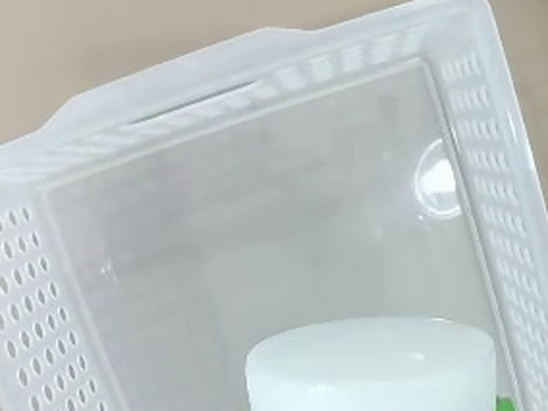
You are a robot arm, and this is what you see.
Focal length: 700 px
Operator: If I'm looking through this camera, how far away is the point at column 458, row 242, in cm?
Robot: Depth: 29.2 centimeters.
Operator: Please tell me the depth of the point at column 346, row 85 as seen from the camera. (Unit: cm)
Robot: I'd estimate 28.6 centimeters.
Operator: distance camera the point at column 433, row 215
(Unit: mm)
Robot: Its depth is about 291 millimeters.
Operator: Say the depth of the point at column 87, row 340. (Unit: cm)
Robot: I'd estimate 31.1 centimeters.
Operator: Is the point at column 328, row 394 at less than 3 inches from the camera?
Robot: no
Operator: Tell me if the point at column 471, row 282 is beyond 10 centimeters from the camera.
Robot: yes
